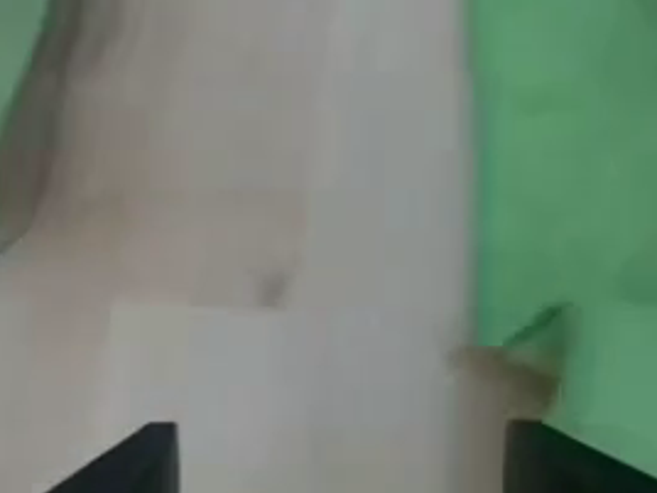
Pick the farther one: the spot at pixel (643, 457) or the spot at pixel (91, 491).
A) the spot at pixel (91, 491)
B) the spot at pixel (643, 457)
-> B
Looking at this photo, what's the depth of the spot at pixel (415, 398)?
A) 16.7 inches
B) 11.6 inches
C) 8.1 inches
D) 24.0 inches
-> C
Tell me the distance from the camera to the spot at pixel (251, 464).
A) 7.8 inches
B) 12.0 inches
-> A
Tell me the distance from the viewpoint to the spot at pixel (655, 295).
A) 8.5 inches
B) 4.7 inches
-> A
Report the depth value at the spot at pixel (354, 155).
A) 14.8 inches
B) 9.0 inches
-> B
Is the spot at pixel (626, 361) less than 20 inches out from the lens?
A) No
B) Yes
-> B
For the log: distance between the spot at pixel (643, 457) and the spot at pixel (626, 361) in inches?
-> 1.0 inches
